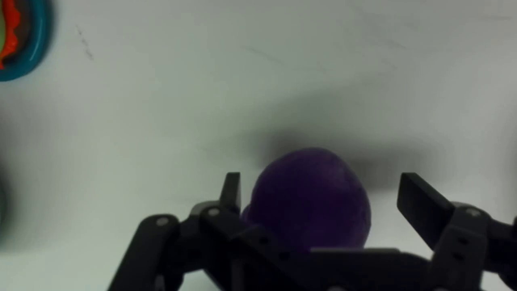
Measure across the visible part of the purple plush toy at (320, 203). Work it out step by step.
Real size ~ 6.1 cm
Edge pixels: (261, 174), (369, 228)
Apparent size = sqrt((369 - 261)**2 + (228 - 174)**2) = 121 px
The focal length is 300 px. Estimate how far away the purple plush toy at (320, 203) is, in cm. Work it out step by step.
Distance = focal length * real size / apparent size = 300 * 6.1 / 121 = 15.1 cm
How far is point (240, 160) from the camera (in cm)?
19.5
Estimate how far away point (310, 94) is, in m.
0.177
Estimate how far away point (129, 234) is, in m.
0.227
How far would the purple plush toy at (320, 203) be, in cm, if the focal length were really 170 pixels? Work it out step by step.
Distance = focal length * real size / apparent size = 170 * 6.1 / 121 = 8.6 cm
